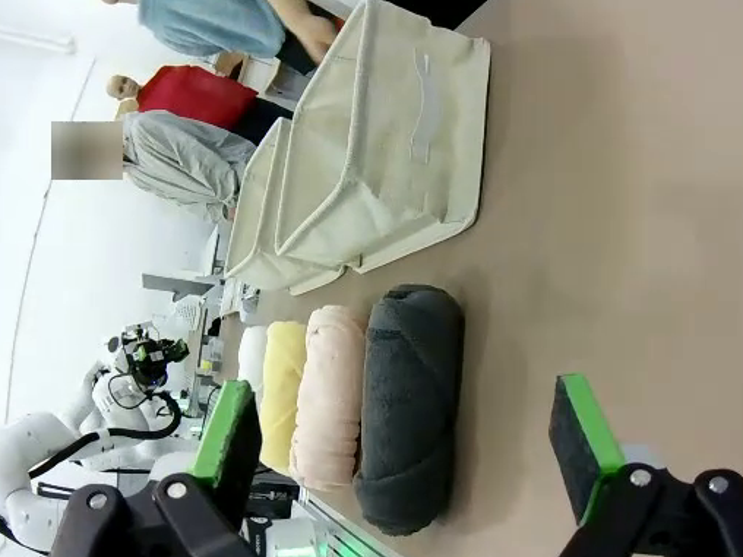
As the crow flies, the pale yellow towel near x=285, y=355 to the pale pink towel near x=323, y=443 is 21 centimeters.
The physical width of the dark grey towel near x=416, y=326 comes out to 8 centimeters.
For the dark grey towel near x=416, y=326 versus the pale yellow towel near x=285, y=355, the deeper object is the pale yellow towel.
